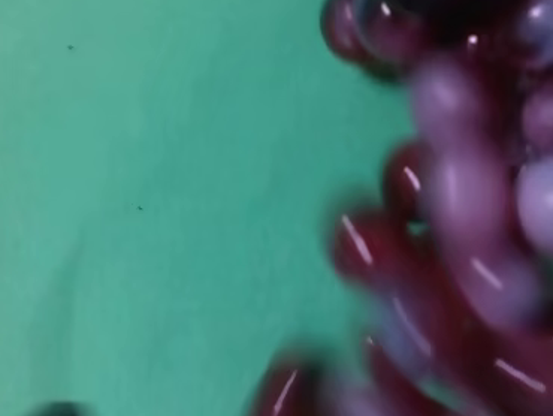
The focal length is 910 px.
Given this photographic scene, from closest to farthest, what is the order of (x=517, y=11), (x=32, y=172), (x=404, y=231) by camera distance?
(x=517, y=11) < (x=404, y=231) < (x=32, y=172)

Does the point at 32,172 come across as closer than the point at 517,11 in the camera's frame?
No

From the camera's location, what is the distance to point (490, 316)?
18.7 cm

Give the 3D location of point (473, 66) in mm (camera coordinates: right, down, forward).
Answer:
(40, -29, 185)

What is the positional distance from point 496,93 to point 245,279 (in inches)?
3.35

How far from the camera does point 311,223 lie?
232 millimetres

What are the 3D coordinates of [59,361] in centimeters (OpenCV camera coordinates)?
(-5.7, 4.0, 24.5)

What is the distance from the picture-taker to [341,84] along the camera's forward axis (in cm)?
22.5

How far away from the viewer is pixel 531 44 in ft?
0.58

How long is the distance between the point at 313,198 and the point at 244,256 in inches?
0.93

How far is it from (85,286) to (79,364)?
21 millimetres

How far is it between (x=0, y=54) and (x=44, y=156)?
1.06 inches

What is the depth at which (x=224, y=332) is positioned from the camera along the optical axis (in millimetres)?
240

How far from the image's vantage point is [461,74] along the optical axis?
7.28 inches

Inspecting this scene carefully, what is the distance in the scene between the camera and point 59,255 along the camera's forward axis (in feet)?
0.79

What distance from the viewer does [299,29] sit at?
0.22m

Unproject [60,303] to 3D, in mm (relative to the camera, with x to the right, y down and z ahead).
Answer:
(-56, 25, 242)

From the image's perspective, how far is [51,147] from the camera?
0.23 m

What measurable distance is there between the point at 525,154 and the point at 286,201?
68 mm

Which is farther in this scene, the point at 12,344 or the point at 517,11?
the point at 12,344

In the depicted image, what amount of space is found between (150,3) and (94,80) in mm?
24

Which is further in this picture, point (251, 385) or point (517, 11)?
point (251, 385)

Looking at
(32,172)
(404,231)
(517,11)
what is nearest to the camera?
(517,11)
